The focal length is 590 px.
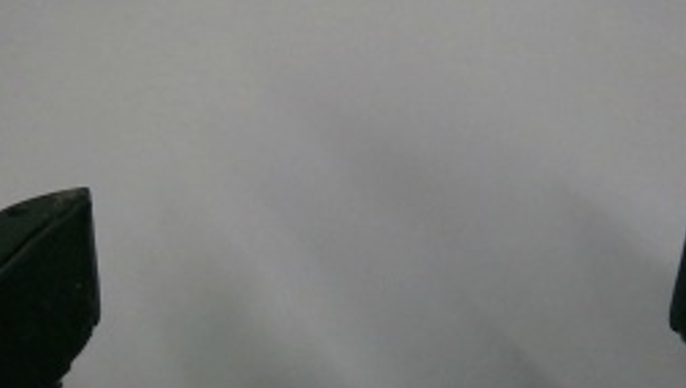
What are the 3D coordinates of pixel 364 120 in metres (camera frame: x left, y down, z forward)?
(-0.006, -0.020, 0.163)

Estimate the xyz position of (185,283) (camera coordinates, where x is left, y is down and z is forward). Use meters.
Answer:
(0.037, 0.021, 0.139)

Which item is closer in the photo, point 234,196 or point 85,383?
point 85,383

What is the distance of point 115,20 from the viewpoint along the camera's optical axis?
0.193 metres

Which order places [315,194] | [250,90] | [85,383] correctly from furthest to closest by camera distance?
1. [250,90]
2. [315,194]
3. [85,383]

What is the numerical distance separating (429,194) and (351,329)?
4.0 cm

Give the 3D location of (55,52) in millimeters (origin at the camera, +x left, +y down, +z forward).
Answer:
(94, -46, 186)

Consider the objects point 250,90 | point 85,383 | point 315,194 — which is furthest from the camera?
point 250,90

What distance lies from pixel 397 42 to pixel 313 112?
0.121 feet

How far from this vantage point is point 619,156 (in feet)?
0.497

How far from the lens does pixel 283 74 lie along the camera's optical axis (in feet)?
0.572

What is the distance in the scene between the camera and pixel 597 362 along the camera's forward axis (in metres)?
0.124

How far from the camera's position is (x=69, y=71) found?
18.1 centimetres

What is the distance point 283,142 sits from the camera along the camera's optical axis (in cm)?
16.0

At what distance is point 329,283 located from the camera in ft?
0.449

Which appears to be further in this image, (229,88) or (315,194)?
(229,88)

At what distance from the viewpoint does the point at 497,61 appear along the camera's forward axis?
17.2cm

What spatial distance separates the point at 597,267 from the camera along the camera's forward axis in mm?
135

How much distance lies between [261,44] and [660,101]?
0.378 ft

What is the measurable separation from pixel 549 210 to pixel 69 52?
0.153 m

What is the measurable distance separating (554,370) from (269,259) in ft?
0.218

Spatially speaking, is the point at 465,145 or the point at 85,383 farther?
the point at 465,145
